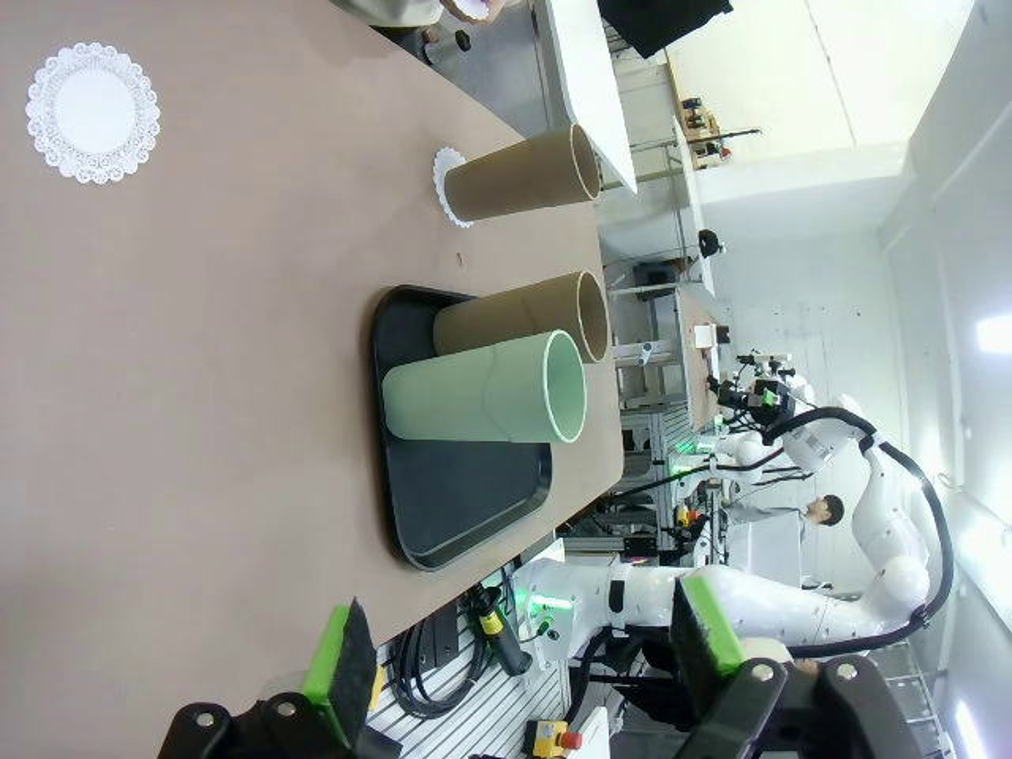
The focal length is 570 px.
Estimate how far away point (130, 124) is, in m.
0.275
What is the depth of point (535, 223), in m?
0.833
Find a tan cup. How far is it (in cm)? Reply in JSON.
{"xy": [549, 169], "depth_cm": 54.3}
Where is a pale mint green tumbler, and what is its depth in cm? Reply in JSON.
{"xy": [514, 391], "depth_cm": 40.9}
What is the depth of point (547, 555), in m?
1.082
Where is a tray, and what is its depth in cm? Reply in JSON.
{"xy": [454, 494], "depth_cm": 57.2}
